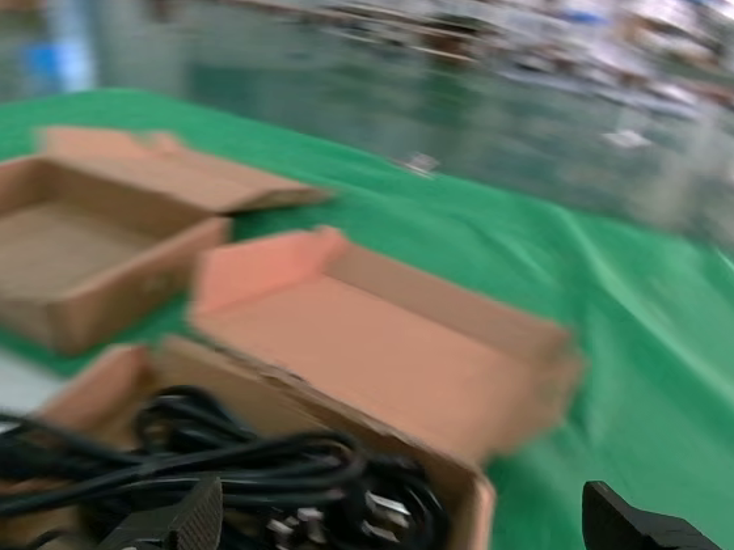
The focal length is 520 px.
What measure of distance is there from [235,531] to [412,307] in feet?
0.853

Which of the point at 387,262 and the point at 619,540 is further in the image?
the point at 387,262

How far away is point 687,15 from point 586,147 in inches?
39.39

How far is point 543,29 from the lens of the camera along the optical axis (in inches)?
168.30

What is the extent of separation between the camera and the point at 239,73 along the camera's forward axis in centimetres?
425.5

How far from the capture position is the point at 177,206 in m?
0.506

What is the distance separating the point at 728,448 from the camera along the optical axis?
36.2 cm

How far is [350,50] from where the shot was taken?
499.7 centimetres

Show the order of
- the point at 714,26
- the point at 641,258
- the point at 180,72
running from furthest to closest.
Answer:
the point at 180,72 > the point at 714,26 > the point at 641,258

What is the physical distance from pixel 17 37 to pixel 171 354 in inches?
236.02

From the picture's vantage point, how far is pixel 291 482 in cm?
25.1

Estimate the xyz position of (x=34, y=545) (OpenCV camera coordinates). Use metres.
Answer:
(-0.168, 0.137, 0.262)

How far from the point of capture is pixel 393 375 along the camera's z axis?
0.370m

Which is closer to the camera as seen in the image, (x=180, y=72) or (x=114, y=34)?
(x=180, y=72)

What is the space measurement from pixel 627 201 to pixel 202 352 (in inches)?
109.83

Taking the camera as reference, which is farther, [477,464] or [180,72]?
[180,72]

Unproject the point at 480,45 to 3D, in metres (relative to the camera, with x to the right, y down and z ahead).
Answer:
(1.017, -2.063, 4.578)

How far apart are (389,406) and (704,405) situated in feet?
0.873

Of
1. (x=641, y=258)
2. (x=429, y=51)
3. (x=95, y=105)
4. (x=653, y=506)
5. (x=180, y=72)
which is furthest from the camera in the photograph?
(x=429, y=51)

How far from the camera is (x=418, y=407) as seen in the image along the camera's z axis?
0.338 metres

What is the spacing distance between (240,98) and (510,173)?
6.751 ft

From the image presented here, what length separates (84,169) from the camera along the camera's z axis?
54.7 centimetres

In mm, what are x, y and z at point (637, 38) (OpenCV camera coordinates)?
(1642, -1437, 3050)
